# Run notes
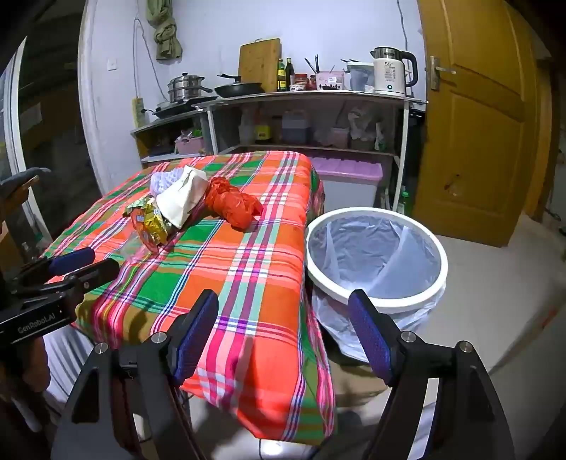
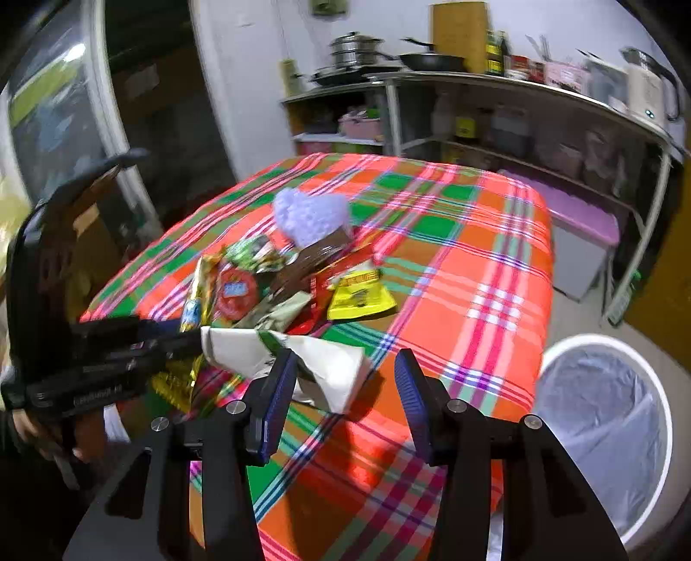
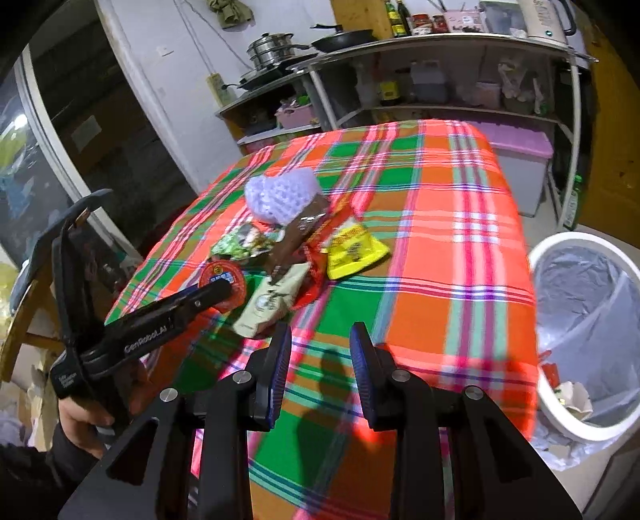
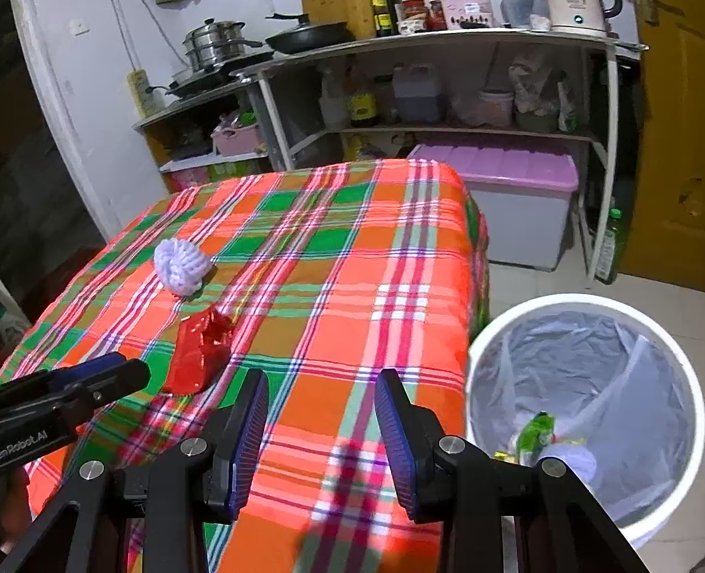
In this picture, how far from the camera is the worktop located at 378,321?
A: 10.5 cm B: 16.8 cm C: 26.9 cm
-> C
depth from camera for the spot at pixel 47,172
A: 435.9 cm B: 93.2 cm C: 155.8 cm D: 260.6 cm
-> C
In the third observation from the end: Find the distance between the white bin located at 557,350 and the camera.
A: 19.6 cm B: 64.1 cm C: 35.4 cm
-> A
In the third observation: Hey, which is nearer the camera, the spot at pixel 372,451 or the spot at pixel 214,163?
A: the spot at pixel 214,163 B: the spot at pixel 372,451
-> B
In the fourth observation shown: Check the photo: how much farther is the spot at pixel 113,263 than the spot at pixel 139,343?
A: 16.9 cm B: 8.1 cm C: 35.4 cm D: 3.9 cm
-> A
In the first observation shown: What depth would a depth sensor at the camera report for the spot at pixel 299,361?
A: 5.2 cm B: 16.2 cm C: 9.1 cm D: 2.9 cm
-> B
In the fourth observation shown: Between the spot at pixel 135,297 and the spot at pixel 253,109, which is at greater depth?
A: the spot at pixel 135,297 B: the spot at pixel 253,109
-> B
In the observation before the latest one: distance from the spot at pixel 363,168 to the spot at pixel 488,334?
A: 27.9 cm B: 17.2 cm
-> A
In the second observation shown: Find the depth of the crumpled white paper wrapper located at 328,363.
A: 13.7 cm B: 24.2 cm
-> A
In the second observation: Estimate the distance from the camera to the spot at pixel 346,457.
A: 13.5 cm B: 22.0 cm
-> A
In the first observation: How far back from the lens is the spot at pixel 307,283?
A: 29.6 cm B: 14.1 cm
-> A
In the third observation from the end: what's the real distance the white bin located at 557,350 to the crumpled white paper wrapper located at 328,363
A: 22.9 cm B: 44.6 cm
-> A
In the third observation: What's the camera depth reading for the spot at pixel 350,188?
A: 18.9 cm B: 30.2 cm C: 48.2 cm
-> B
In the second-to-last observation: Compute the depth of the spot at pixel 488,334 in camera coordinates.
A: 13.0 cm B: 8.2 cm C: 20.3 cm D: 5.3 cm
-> A
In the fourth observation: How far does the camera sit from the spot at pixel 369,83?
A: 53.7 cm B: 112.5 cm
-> B
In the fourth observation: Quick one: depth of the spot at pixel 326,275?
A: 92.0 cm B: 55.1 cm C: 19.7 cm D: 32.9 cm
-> D
